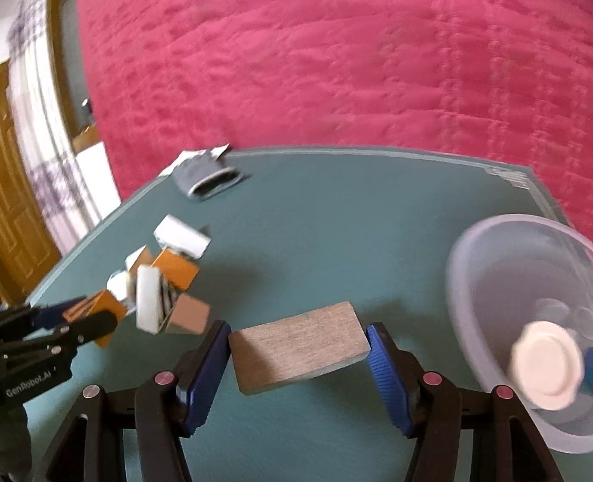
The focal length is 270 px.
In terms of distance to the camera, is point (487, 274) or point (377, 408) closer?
point (377, 408)

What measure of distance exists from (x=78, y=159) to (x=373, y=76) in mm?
1980

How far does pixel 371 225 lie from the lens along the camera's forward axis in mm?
273

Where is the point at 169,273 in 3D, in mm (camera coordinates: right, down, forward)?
(-122, 30, 233)

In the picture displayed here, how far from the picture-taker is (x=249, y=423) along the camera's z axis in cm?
13.3

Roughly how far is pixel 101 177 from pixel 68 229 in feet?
2.164

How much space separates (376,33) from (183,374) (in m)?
0.514

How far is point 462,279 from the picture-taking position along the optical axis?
0.502 ft

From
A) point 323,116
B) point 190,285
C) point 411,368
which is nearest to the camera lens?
point 411,368

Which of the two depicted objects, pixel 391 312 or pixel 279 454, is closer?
pixel 279 454

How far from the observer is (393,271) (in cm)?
21.8

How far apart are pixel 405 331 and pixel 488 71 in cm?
46.0

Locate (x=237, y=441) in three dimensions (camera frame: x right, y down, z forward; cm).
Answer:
(-3.6, 11.9, 12.3)

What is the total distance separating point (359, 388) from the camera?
143 millimetres

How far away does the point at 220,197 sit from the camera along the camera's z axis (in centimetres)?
38.2

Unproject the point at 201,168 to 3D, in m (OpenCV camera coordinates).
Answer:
(-0.171, -0.132, 0.449)

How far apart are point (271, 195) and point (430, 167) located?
0.248 meters

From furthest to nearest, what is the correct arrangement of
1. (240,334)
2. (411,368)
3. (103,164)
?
1. (103,164)
2. (240,334)
3. (411,368)

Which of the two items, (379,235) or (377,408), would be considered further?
(379,235)

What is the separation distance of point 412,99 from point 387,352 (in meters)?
0.458

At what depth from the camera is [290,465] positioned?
0.357ft

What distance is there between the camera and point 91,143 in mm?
1239

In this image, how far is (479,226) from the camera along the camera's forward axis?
19.2cm
